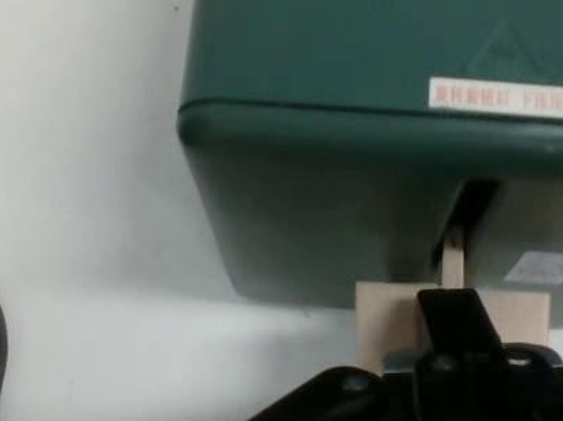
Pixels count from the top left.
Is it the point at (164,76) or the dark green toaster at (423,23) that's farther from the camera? point at (164,76)
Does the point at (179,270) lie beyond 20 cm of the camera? yes
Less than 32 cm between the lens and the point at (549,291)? yes
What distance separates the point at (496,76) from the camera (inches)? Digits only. 6
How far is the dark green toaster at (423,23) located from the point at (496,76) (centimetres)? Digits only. 2
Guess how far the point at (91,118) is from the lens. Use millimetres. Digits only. 337
